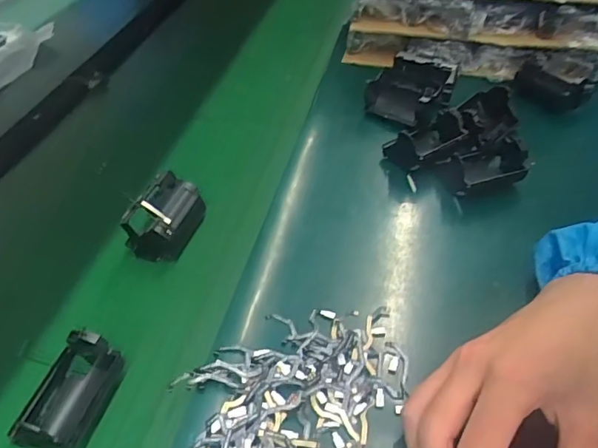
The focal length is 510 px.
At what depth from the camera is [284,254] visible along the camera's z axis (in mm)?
417

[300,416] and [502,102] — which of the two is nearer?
[300,416]

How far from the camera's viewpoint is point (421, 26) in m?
0.620

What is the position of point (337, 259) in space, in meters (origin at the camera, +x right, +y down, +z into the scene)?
(0.032, 0.030, 0.418)

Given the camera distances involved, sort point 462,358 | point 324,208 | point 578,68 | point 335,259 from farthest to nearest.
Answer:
point 578,68
point 324,208
point 335,259
point 462,358

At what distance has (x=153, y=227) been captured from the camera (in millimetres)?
412

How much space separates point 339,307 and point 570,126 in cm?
39.4

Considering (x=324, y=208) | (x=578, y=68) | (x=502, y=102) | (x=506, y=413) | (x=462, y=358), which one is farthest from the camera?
(x=578, y=68)

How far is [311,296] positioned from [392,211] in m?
0.124

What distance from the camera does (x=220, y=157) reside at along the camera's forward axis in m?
0.568

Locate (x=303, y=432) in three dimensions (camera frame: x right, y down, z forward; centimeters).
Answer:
(0.3, 13.0, 31.5)

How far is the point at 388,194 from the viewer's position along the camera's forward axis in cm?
48.5

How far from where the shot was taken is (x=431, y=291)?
1.294ft

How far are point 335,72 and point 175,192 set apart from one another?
0.300m

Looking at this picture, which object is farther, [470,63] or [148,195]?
[470,63]

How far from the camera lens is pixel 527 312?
0.305 metres

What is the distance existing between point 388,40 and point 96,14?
2.663 feet

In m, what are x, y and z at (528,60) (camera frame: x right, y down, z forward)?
(0.274, -0.195, 0.606)

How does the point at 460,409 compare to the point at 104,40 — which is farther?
the point at 104,40

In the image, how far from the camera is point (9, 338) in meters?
0.489

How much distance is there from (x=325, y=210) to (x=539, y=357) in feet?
0.779

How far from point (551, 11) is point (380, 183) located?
0.985ft

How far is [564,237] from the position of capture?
0.356 metres
